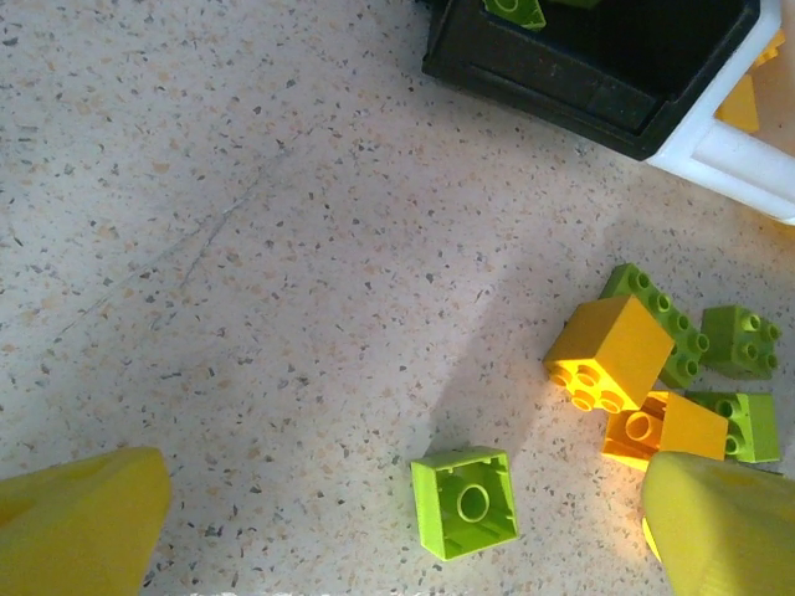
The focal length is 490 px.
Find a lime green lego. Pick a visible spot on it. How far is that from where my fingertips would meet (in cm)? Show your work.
Where the fingertips would meet: pixel (404, 474), depth ≈ 9.3 cm
Lime green lego: pixel (462, 487), depth ≈ 17.4 cm
Ahead = object depth − fingertip depth = 17.4 − 9.3 = 8.1 cm
Right of the fingertips ≈ 2.2 cm
Down from the fingertips ≈ 3.4 cm
Total distance = √(ahead² + right² + down²) = √(8.1² + 2.2² + 3.4²) = 9.1 cm
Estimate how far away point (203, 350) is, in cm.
16.6
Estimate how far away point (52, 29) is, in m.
0.164
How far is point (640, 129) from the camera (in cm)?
21.3
